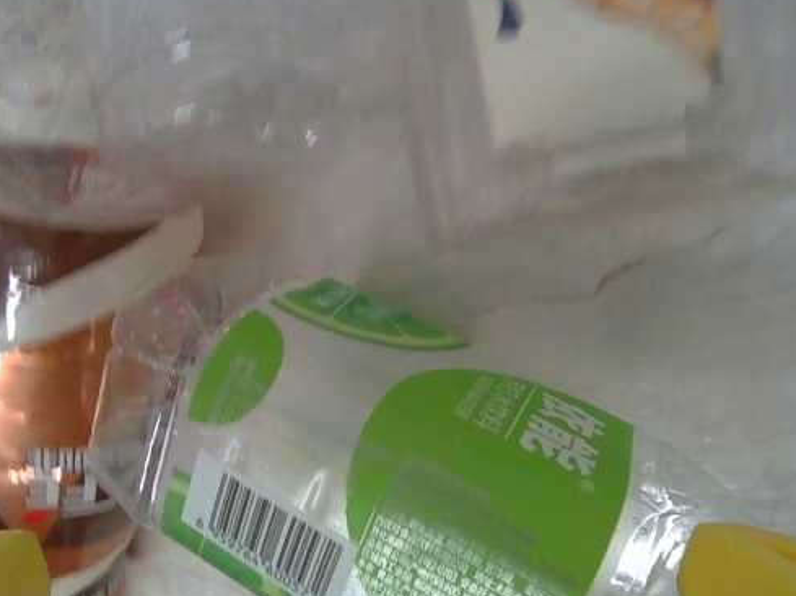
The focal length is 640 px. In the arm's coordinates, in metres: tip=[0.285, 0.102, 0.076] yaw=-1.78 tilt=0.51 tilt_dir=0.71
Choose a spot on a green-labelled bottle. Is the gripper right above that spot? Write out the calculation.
Green-labelled bottle: pixel (458, 530)
Where the gripper would land: (372, 549)
Offset right in the image: about 0.012 m
Offset up in the image: about 0.005 m
Image right, in the arm's axes = (cos(yaw), sin(yaw)) = (cos(-1.78), sin(-1.78)) = (-0.208, -0.978)
Image up, in the arm's axes = (-sin(yaw), cos(yaw)) = (0.978, -0.208)
Move = offset right * image right + offset up * image up = 0.012 * (-0.208, -0.978) + 0.005 * (0.978, -0.208) = (0.002, -0.013) m
New position = tip + move = (0.285, 0.102) + (0.002, -0.013) = (0.287, 0.089) m
Distance to move = sqrt(0.002^2 + (-0.013)^2) = 0.013 m
Lined up (within 0.02 m)? 0.013 < 0.02, so yes
